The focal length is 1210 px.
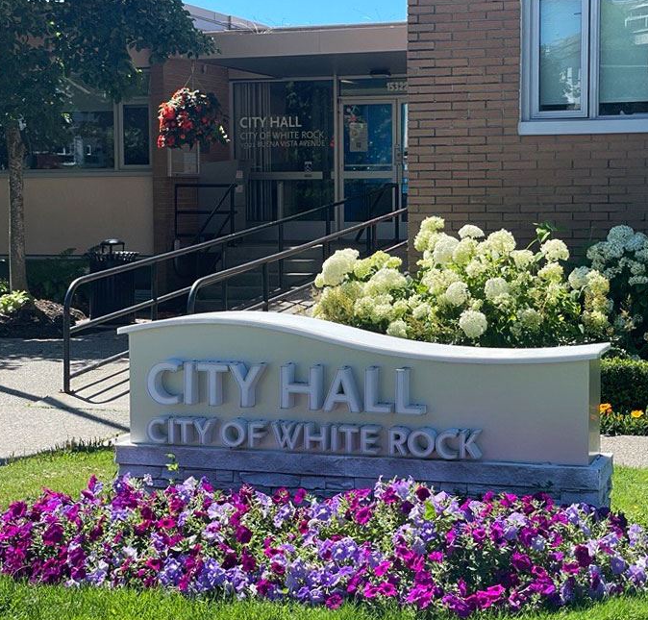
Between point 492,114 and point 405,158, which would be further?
point 405,158

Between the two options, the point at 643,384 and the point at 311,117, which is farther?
the point at 311,117

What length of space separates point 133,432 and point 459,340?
3.25 meters

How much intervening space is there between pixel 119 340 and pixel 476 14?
19.1 ft

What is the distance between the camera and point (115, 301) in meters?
15.9

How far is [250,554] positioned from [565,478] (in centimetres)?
160

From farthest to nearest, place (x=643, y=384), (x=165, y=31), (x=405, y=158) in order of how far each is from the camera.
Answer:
(x=405, y=158) → (x=165, y=31) → (x=643, y=384)

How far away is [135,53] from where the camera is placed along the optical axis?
745 inches

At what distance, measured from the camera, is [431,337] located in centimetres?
903

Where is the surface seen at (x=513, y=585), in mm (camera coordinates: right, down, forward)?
(781, 1135, 4963)

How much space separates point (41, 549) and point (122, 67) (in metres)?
11.7

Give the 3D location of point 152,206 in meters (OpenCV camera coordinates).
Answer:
(-2.71, -1.64, 19.09)

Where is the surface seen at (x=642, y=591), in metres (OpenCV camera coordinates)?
(1.33, 1.17, 5.03)

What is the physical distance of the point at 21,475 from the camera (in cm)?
777

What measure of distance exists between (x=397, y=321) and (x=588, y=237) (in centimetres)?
372

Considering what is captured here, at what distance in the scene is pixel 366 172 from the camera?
791 inches

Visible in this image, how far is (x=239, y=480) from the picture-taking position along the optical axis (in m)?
6.36

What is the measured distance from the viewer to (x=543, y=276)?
30.8ft

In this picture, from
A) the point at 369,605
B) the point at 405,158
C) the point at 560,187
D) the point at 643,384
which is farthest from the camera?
the point at 405,158

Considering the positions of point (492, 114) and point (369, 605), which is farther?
point (492, 114)

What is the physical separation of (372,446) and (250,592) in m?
1.26

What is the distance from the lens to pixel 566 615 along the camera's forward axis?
474 centimetres

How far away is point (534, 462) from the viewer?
5.94 m
